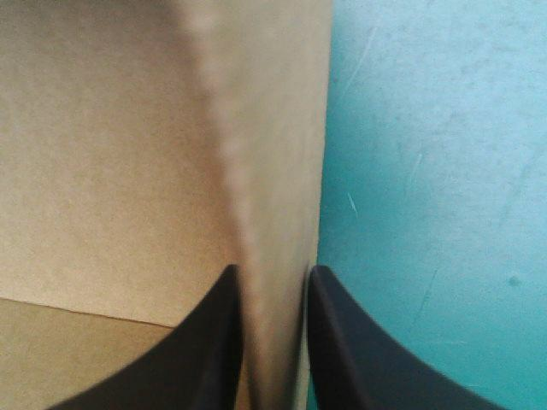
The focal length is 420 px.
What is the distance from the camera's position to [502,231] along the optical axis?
181 millimetres

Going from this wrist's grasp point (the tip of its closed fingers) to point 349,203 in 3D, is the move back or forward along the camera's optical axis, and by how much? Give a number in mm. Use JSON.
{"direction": "forward", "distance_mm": 68}

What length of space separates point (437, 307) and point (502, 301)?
27mm

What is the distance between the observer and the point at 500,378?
194mm

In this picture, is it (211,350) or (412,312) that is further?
(412,312)

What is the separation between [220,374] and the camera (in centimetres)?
7.7

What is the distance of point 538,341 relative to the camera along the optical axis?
0.188 meters

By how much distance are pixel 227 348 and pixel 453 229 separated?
132 mm

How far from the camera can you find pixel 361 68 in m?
0.179

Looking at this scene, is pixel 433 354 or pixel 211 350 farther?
pixel 433 354

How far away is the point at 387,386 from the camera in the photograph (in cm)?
6.6

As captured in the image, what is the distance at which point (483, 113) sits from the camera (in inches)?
6.85

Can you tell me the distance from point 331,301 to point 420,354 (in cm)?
12.7

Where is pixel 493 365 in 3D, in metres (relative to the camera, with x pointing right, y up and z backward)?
(0.100, -0.082, -0.193)

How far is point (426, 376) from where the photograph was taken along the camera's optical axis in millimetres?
70

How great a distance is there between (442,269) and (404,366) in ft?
0.420

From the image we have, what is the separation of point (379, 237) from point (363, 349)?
118mm

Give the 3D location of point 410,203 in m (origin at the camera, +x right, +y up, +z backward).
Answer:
(0.061, -0.008, -0.186)

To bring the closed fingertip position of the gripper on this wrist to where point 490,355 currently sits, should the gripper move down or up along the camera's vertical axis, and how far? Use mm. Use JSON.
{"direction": "down", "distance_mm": 45}

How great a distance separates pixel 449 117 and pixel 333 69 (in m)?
0.052

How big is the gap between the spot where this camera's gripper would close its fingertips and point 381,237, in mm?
84

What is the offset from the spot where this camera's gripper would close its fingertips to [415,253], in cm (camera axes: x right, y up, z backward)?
(6.3, 0.2, -6.7)

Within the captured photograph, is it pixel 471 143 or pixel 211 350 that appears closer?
pixel 211 350

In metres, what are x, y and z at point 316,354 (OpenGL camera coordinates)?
(0.011, -0.041, -0.103)

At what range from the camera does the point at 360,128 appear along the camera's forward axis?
18.3cm
